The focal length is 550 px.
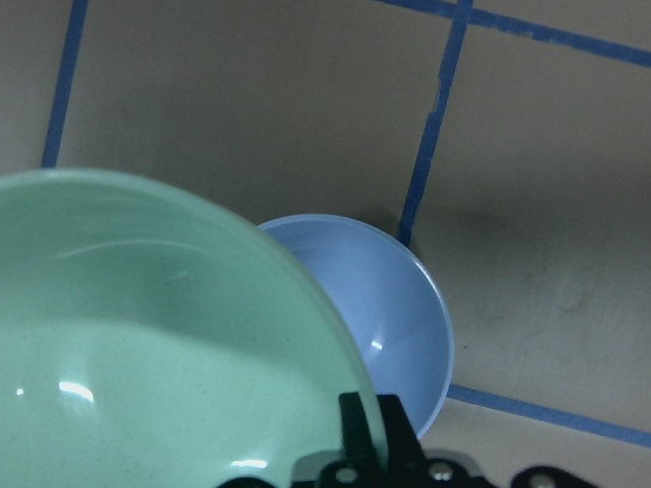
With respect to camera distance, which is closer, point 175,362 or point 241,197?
point 175,362

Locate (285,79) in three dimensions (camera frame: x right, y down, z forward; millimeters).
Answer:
(-25, -106, 350)

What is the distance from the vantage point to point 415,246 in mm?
360

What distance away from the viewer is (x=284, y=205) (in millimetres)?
359

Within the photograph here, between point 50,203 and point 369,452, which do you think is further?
point 50,203

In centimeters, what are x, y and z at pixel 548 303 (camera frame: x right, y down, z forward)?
(14.7, 3.9, 36.1)

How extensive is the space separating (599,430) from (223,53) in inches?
13.91

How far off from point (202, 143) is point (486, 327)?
0.223m

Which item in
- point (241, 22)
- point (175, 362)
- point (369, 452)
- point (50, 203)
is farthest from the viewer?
point (241, 22)

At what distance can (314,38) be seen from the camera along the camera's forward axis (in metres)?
0.347

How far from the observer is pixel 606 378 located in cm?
36.5

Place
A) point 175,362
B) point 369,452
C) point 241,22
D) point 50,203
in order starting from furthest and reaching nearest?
point 241,22, point 175,362, point 50,203, point 369,452

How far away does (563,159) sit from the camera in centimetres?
35.0

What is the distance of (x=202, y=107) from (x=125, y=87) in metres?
0.052

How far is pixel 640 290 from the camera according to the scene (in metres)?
0.358

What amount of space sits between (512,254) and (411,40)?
0.501 ft

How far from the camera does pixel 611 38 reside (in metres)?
0.340

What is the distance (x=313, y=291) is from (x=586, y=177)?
0.258m

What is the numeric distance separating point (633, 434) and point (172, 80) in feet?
1.267

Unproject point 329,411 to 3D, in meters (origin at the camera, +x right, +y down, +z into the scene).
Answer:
(0.001, 0.053, 0.175)

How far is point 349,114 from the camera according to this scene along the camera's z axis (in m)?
0.351

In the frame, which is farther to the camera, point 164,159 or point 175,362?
point 164,159

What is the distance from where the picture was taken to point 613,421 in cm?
36.8
